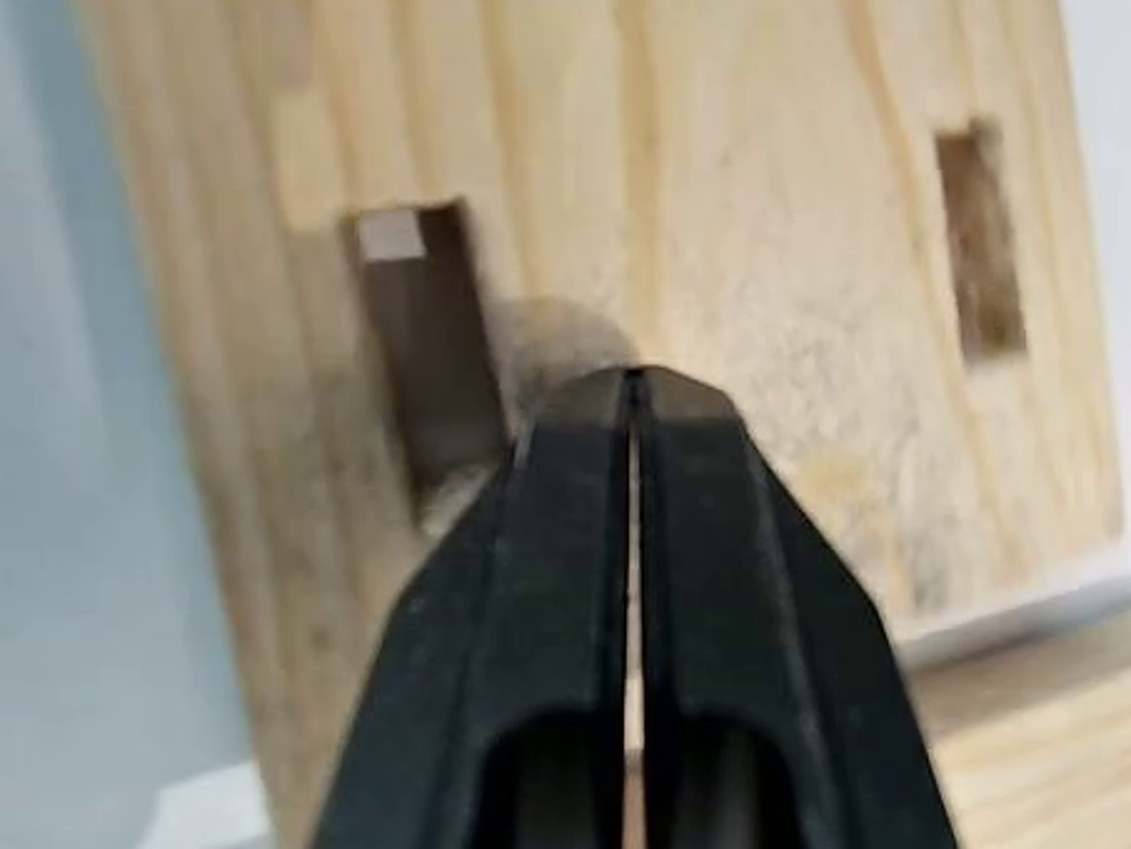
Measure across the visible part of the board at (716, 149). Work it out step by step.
Physical span ≈ 13.7 cm
Edges: (154, 292), (1064, 61)
Span in the image = √((1064 − 154)² + (292 − 61)²) = 939 px
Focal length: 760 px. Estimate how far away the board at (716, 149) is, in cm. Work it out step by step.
Depth = focal length × physical span ÷ span in the image = 760 × 13.7 ÷ 939 = 11.1 cm
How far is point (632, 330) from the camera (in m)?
0.10
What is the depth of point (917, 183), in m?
0.12
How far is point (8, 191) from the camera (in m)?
0.10
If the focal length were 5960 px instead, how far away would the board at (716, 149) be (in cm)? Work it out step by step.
Depth = focal length × physical span ÷ span in the image = 5960 × 13.7 ÷ 939 = 87.0 cm
